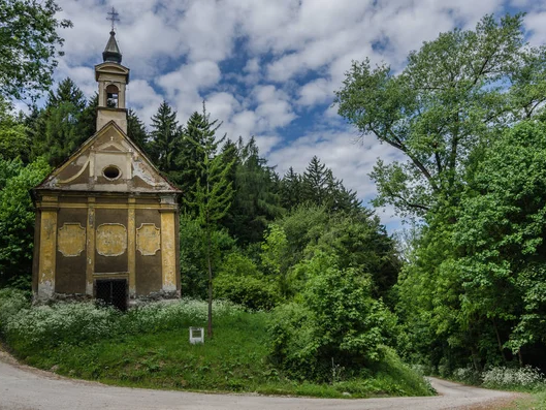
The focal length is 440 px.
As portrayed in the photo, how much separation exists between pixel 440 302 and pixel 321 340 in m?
11.1

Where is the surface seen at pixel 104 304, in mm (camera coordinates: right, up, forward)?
(-7490, -4409, 19393)

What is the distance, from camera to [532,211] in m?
17.1

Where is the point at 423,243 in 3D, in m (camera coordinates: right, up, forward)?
(8.33, -2.11, 24.19)

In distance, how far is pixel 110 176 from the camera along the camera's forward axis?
835 inches

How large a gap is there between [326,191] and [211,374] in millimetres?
40341

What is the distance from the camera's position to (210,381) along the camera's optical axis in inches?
494

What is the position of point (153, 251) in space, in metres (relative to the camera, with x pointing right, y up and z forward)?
(-5.72, -2.22, 20.83)

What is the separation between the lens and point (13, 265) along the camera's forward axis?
3050 cm

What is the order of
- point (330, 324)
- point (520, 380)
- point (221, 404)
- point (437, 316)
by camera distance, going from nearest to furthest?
1. point (221, 404)
2. point (330, 324)
3. point (520, 380)
4. point (437, 316)

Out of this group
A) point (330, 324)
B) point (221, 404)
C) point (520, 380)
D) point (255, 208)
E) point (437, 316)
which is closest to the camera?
point (221, 404)

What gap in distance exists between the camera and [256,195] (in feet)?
144

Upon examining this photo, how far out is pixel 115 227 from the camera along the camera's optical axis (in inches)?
807

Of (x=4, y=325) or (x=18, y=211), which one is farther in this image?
(x=18, y=211)

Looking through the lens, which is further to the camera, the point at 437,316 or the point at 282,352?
the point at 437,316

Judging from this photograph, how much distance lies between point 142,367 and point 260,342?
4.55 meters

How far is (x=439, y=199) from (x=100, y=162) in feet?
54.9

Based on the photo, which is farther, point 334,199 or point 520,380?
point 334,199

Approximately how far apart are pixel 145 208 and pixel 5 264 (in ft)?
52.8

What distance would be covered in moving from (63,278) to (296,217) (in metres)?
20.7

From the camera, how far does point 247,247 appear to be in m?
40.7

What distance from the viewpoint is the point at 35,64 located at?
10.2 m

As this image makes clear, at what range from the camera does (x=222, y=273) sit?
1078 inches
